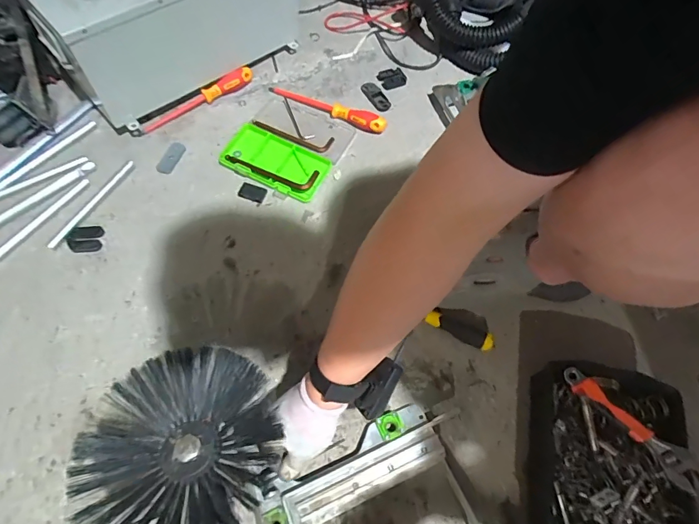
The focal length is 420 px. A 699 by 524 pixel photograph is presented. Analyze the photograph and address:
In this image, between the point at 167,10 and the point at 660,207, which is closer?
the point at 660,207

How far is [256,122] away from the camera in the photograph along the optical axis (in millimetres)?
815

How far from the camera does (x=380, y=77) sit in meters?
0.903

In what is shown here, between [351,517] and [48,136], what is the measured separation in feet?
2.647

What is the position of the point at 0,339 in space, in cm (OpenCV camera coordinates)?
(-50.1, 11.2, 61.1)

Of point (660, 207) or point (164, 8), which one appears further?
point (164, 8)

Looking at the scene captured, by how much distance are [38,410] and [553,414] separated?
0.692m

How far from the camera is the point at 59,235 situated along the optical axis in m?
0.694

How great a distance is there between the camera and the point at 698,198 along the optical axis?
211mm

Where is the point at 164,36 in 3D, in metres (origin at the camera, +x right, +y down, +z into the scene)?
(-0.322, -0.393, 0.740)

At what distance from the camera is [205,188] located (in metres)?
0.757

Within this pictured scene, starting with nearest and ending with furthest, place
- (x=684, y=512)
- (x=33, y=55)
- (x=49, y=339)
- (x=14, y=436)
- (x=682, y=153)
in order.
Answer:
(x=682, y=153) < (x=684, y=512) < (x=14, y=436) < (x=49, y=339) < (x=33, y=55)

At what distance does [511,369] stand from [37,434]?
0.660 metres

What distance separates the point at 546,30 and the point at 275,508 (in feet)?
1.824

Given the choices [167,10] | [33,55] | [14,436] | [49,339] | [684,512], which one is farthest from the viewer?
[33,55]

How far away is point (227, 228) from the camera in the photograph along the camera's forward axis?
2.370 feet

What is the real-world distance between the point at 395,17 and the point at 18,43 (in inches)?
29.78

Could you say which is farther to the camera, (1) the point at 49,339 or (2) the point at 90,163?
(2) the point at 90,163

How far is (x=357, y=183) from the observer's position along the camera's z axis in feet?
2.572

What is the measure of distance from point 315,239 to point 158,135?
0.369 m

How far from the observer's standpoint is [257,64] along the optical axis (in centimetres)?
88.9

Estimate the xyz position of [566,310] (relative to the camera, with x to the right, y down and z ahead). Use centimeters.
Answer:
(34.9, 7.8, 68.5)

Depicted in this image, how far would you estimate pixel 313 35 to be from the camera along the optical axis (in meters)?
0.949
